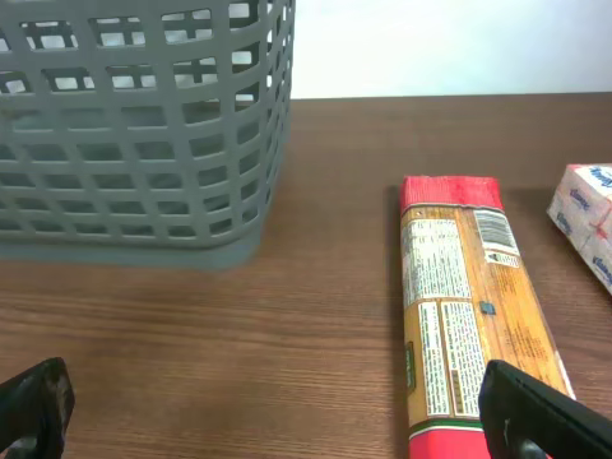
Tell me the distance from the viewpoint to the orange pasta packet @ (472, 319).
Approx. 10.1 inches
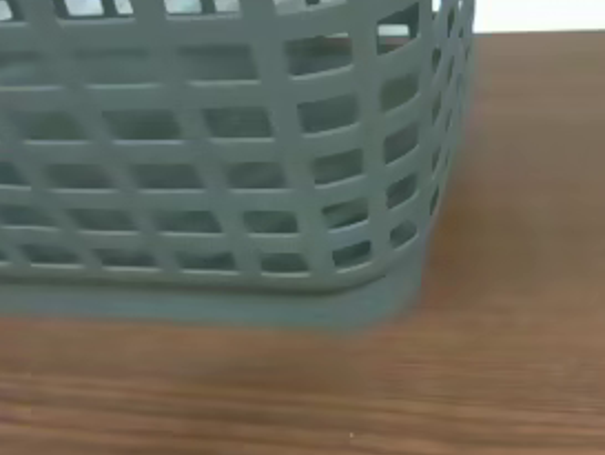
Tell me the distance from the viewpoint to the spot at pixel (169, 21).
Approx. 9.2 inches
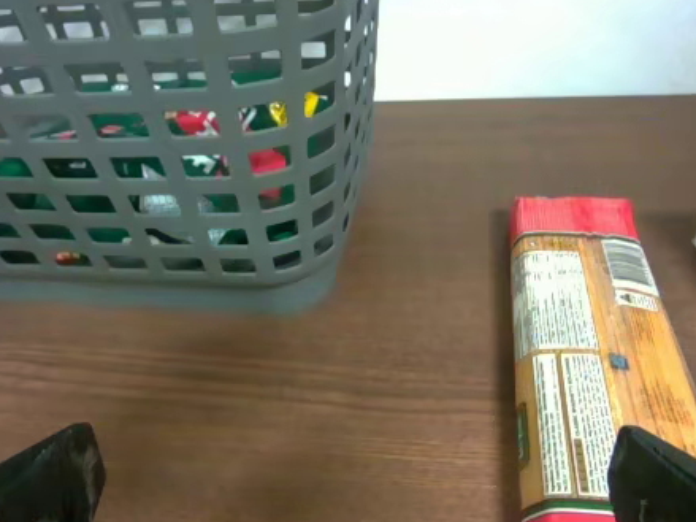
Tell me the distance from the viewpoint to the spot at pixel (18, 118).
Approx. 9.3 inches
